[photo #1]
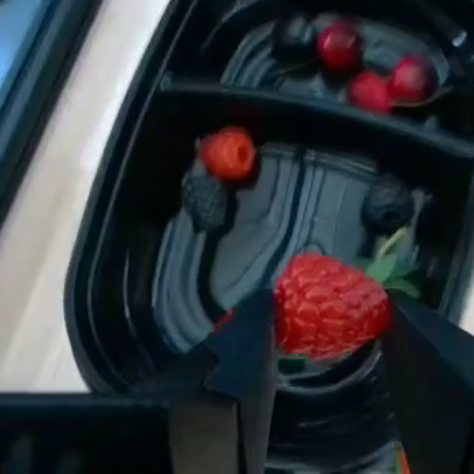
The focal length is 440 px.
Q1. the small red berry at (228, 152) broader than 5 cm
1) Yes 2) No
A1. 2

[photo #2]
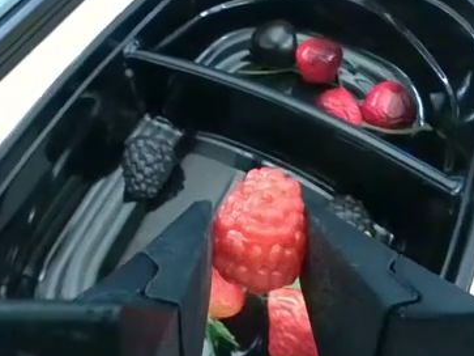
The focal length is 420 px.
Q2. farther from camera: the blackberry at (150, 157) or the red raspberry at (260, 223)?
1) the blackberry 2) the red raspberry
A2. 1

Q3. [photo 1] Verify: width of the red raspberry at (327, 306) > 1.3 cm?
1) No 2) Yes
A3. 2

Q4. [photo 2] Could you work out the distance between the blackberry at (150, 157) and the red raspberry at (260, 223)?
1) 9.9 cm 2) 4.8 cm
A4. 1

